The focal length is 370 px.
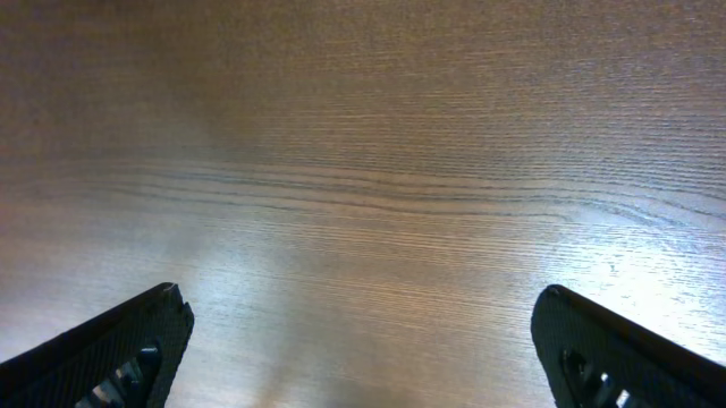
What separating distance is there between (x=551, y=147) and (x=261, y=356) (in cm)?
32.6

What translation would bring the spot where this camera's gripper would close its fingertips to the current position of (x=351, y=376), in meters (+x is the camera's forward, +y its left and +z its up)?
(0.253, 0.008, -0.130)

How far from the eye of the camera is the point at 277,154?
0.28 meters

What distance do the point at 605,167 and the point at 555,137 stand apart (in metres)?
0.03

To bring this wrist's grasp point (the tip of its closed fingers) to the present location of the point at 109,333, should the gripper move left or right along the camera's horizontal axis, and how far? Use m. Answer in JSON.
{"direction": "left", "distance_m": 0.048}

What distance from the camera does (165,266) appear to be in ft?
1.20

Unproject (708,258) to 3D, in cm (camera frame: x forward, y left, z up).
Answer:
(22.2, -21.2, -3.4)

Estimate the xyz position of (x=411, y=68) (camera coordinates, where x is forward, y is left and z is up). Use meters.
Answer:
(0.229, -0.032, 0.084)

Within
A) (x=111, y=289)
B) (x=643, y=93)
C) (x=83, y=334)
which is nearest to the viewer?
(x=83, y=334)

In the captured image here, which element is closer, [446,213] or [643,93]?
[643,93]

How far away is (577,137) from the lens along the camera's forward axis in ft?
0.71

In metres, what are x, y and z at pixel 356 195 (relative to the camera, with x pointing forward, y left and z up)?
(0.274, 0.002, 0.005)

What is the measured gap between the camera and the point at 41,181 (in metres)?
0.37

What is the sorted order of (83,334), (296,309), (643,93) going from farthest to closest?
1. (296,309)
2. (643,93)
3. (83,334)

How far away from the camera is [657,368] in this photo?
59mm

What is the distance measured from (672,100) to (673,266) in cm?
10.5

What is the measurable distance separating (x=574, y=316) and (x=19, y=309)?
2.101ft

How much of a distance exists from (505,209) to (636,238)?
81 millimetres

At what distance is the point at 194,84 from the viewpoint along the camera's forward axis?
0.911ft

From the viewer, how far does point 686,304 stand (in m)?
0.23

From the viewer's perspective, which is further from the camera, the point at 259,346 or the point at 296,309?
the point at 259,346

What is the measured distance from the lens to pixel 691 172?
20.8 centimetres

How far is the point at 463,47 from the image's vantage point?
8.53 inches

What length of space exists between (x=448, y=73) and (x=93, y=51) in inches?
11.00

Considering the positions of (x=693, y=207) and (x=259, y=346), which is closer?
(x=693, y=207)

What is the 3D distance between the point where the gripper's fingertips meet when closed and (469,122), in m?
0.18

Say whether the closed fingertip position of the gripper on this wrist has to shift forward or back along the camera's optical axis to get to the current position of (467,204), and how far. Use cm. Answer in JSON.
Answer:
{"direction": "forward", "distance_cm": 15.7}
